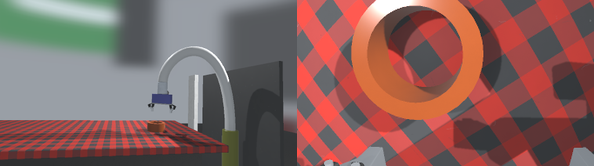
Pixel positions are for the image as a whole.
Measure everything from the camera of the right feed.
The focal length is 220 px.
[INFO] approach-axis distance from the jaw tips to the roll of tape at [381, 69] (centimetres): 9.1
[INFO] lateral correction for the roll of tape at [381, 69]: left
